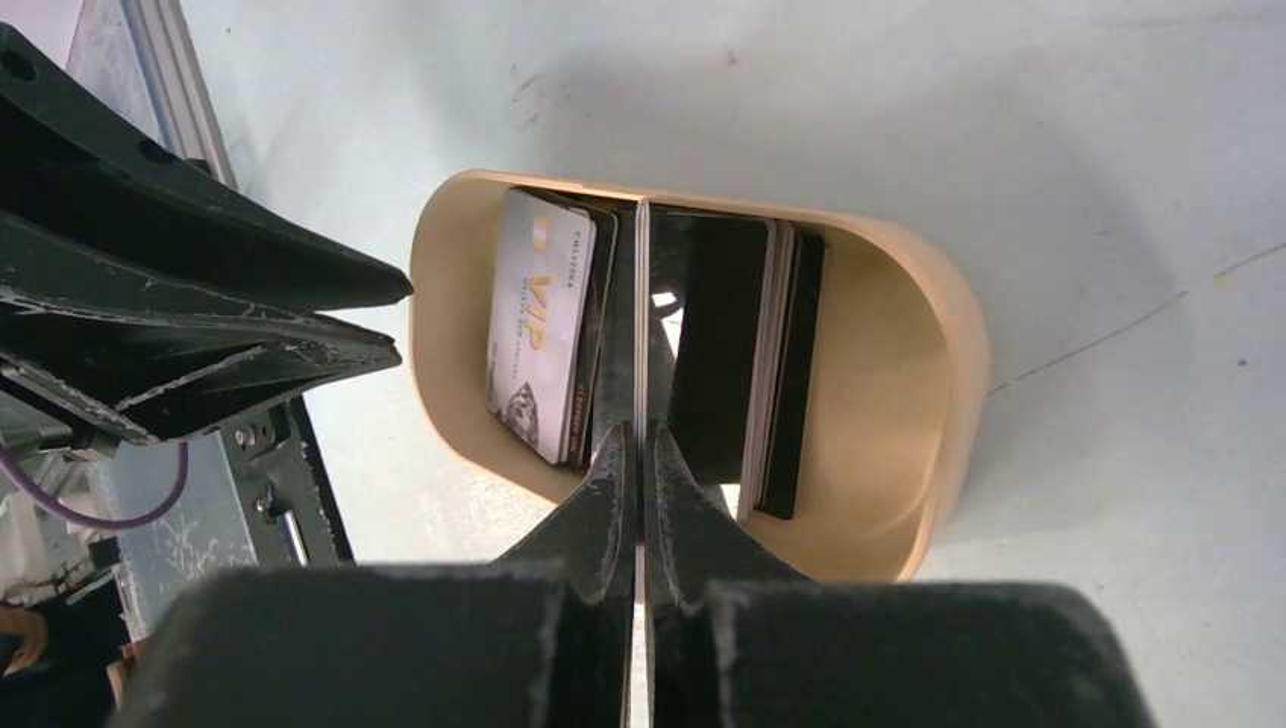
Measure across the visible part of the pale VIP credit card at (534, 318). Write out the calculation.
Real span ≈ 8.5 cm
Edge pixels: (518, 435), (551, 203)
Span in the image = √((551 − 518)² + (435 − 203)²) = 234 px
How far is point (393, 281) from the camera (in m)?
0.223
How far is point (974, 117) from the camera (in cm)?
15.9
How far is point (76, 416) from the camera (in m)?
0.191
